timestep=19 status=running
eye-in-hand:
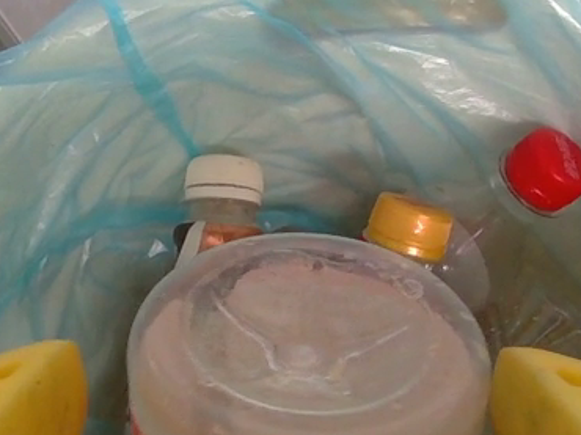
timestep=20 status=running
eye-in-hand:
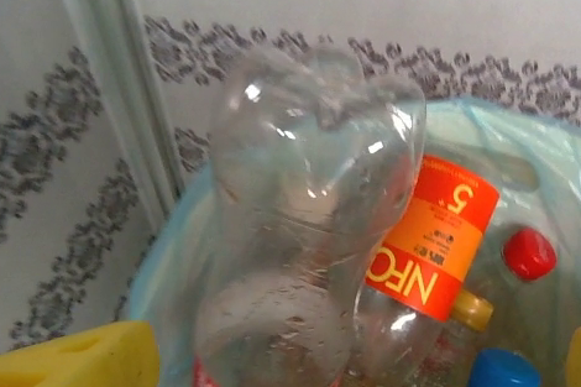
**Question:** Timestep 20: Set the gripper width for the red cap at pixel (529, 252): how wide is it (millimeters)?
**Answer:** 31

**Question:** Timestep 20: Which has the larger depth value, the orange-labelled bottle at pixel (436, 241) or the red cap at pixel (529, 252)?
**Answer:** red cap

